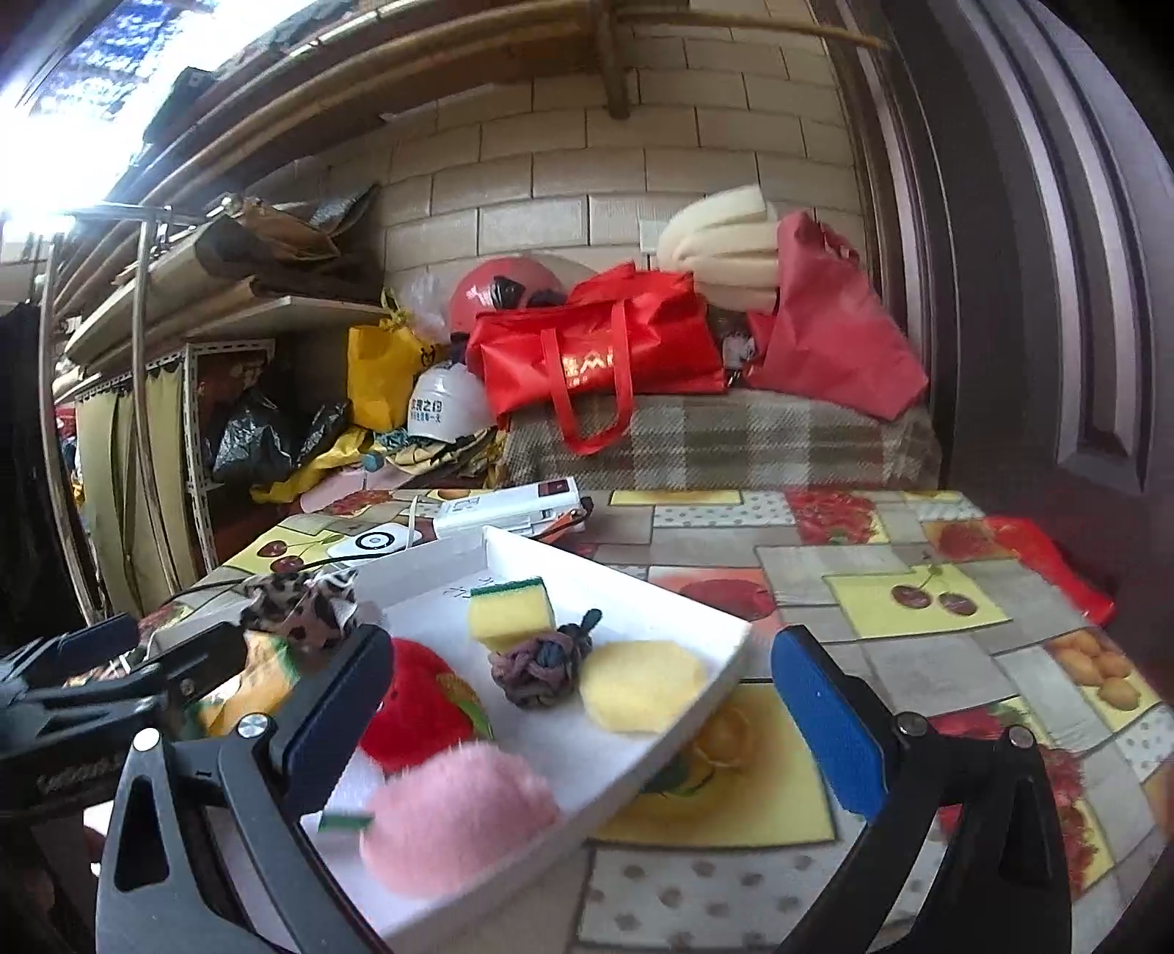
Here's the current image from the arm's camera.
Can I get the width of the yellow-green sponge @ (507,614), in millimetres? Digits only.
33
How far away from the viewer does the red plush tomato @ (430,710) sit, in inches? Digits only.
6.3
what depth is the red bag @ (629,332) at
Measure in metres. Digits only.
0.637
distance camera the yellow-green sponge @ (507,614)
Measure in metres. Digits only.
0.229
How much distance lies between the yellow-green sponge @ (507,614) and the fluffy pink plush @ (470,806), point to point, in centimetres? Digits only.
12.3
